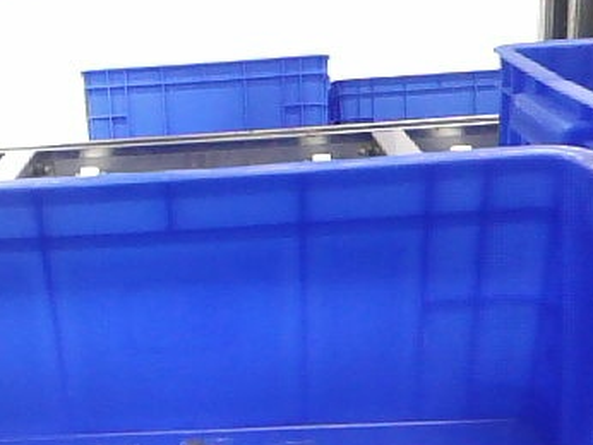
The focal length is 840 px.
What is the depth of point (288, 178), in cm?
42.0
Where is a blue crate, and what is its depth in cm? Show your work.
Location: (268, 93)
Edge pixels: (86, 105), (328, 89)
Apparent size = sqrt((328 - 86)^2 + (105 - 89)^2) = 243 px
Real size ≈ 38.6 cm
Distance from the camera = focal length * real size / apparent size = 840 * 38.6 / 243 = 133.4 cm
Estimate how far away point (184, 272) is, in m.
0.442
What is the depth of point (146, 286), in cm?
44.6
